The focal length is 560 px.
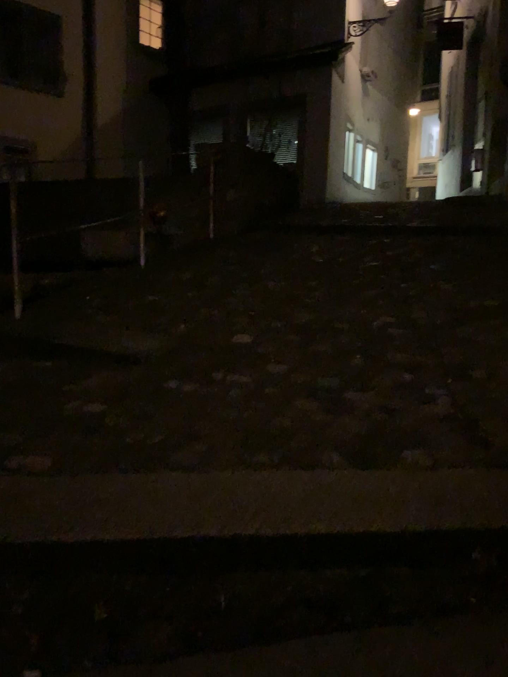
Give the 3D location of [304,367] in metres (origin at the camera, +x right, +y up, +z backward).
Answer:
(0.22, -0.16, -2.41)

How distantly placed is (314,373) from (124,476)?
1030 millimetres

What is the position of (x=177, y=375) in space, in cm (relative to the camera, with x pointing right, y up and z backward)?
(-31, -18, -233)

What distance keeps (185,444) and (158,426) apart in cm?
17

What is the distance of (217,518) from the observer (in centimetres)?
141

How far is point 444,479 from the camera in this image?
1.63m

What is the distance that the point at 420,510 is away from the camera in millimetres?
1480

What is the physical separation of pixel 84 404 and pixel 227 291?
1558 millimetres

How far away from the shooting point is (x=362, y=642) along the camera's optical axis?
3.74ft

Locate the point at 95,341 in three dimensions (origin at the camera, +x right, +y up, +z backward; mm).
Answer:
(-760, -49, -2709)

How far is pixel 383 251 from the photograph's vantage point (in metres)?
4.57

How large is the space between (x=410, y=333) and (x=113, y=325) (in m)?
1.50

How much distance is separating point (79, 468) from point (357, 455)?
0.83m

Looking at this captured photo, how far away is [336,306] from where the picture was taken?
3.19m

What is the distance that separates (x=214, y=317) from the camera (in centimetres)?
300

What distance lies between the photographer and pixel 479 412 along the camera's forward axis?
2.03m

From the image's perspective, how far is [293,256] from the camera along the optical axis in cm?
436

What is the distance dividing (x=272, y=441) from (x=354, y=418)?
349mm
